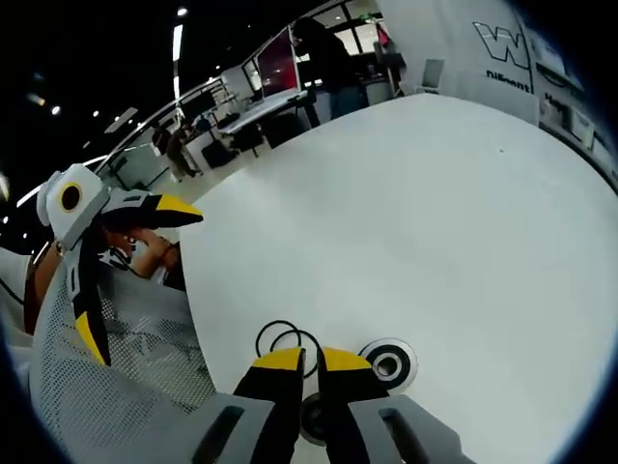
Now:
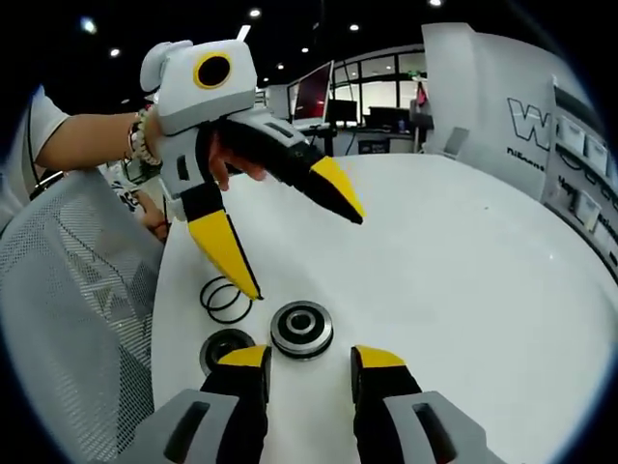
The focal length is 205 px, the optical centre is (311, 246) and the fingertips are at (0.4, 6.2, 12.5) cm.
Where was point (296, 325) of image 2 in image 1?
[385, 371]
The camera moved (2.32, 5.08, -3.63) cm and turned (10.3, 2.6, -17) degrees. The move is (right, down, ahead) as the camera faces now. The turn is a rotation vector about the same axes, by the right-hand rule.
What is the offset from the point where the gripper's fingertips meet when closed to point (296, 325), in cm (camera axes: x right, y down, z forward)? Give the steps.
Match in image 1: (385, 371)
Lens distortion: too large to triangulate
Depth by eye ≈ 13.1 cm
Right of the camera ≈ -1.0 cm
Down from the camera ≈ 5.3 cm
Offset = (right, down, depth) − fingertips = (-1.0, 5.3, 13.1) − (0.4, 6.2, 12.5) = (-1.4, -0.9, 0.6) cm
If I closed now, would that point be between the fingertips? maybe
